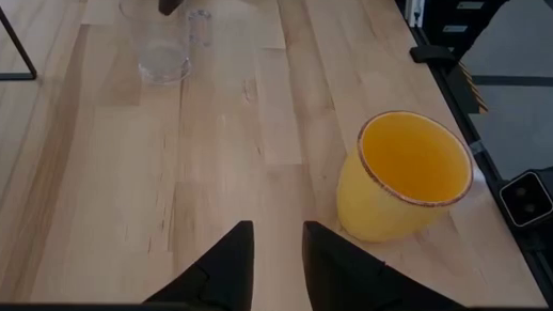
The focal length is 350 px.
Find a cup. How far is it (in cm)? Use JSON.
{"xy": [407, 168], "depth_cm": 30.9}
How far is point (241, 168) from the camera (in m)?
0.366
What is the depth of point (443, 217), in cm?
35.5
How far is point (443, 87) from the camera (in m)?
0.463
